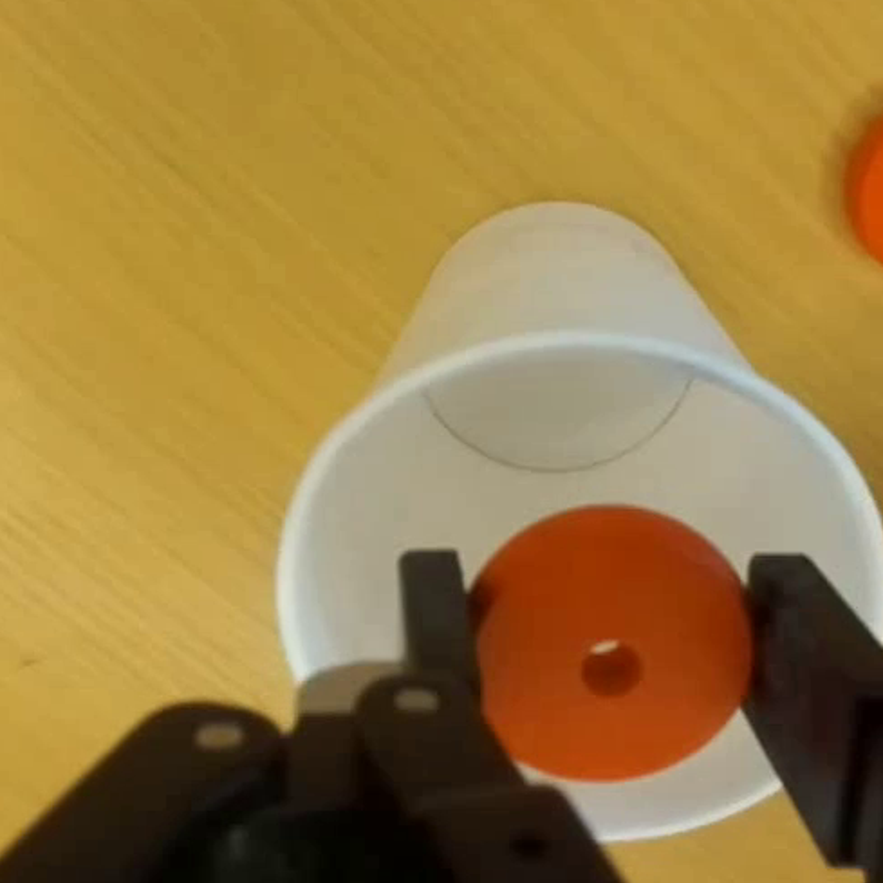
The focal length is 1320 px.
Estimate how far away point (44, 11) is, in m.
0.269
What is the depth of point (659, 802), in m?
0.183
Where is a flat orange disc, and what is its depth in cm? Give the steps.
Position in the image: (613, 605)
Edge pixels: (602, 507), (626, 778)
Span in the image = sqrt((626 - 602)**2 + (778 - 507)**2) = 272 px
Actual span ~ 3.5 cm
Depth = focal length * actual span / span in the image = 1320 * 3.5 / 272 = 17.0 cm
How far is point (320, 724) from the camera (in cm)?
13.0
